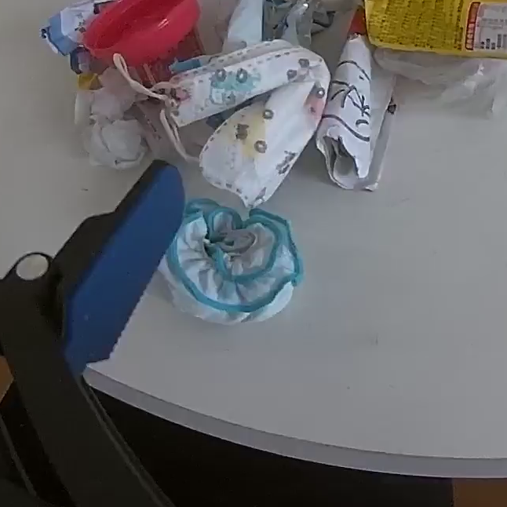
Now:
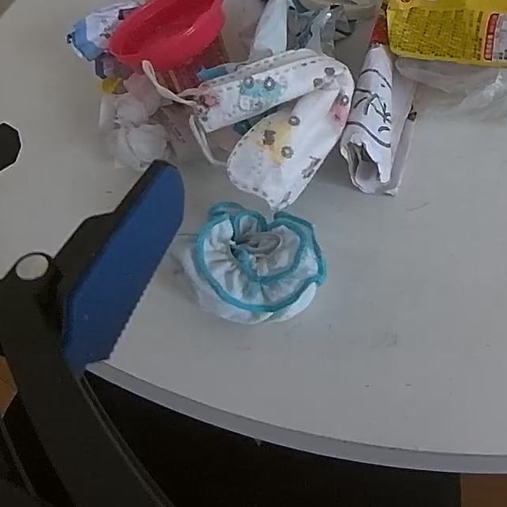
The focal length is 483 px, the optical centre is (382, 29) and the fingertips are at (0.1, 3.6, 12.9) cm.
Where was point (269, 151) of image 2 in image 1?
[242, 146]
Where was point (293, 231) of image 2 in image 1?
[268, 229]
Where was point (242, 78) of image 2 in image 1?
[214, 71]
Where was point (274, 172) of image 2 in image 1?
[248, 167]
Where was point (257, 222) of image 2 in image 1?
[232, 219]
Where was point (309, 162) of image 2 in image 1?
[284, 156]
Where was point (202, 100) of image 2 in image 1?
[173, 94]
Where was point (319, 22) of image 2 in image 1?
[295, 13]
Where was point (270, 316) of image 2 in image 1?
[247, 317]
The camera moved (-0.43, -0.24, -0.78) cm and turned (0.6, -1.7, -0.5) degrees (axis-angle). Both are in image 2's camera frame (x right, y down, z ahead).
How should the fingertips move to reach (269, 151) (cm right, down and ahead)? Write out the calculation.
In image 1: (242, 146)
Lens distortion: too large to triangulate
Estimated depth ≈ 20.6 cm
Right of the camera ≈ -5.0 cm
Down from the camera ≈ 5.4 cm
From the fingertips = (right, down, depth) − fingertips = (-5.0, 5.4, 20.6) − (0.1, 3.6, 12.9) = (-5.1, 1.8, 7.7) cm
If I closed now, would that point be between the fingertips? no
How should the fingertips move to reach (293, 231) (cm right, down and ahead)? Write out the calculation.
In image 1: (268, 229)
Lens distortion: too large to triangulate
Estimated depth ≈ 19.9 cm
Right of the camera ≈ -4.0 cm
Down from the camera ≈ 9.0 cm
From the fingertips = (right, down, depth) − fingertips = (-4.0, 9.0, 19.9) − (0.1, 3.6, 12.9) = (-4.1, 5.4, 7.0) cm
If I closed now, would that point be between the fingertips? no
